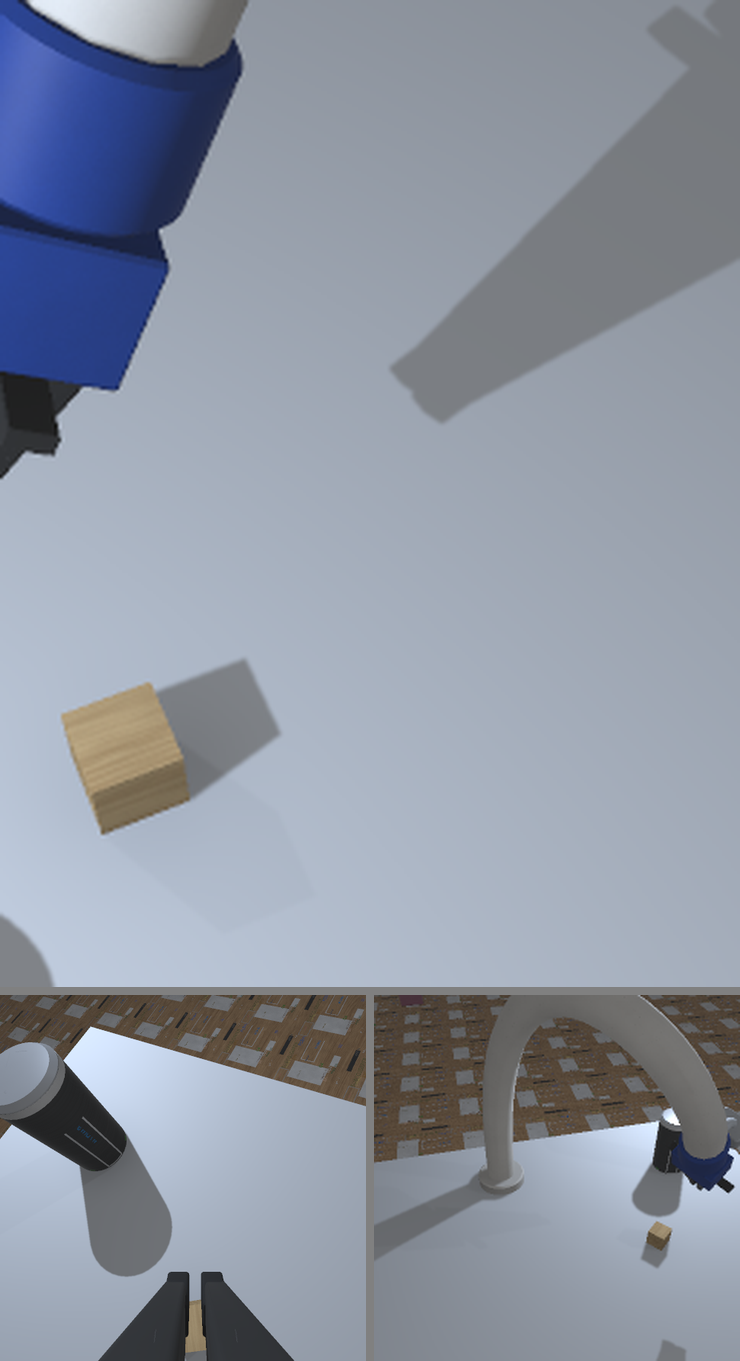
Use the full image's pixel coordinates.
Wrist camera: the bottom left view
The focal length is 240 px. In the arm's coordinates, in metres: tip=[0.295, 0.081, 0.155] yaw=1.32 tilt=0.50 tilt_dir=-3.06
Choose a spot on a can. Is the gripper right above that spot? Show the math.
Can: pixel (52, 1106)
Where the gripper would land: (220, 1273)
Error right in the picture ≈ -0.110 m
Error up in the picture ≈ 0.120 m
Picture right, in the arm's axes = (cos(yaw), sin(yaw)) = (cos(1.32), sin(1.32)) = (0.248, 0.969)
Picture up, in the arm's axes = (-sin(yaw), cos(yaw)) = (-0.969, 0.248)
Move = error right × picture right + error up × picture up = -0.110 × (0.248, 0.969) + 0.120 × (-0.969, 0.248) = (-0.144, -0.077) m
Target = tip + move = (0.295, 0.081) + (-0.144, -0.077) = (0.151, 0.004) m
Length of the move = √((-0.144)² + (-0.077)²) = 0.163 m
Lined up (within 0.02 m)? 0.163 ≥ 0.02, so no
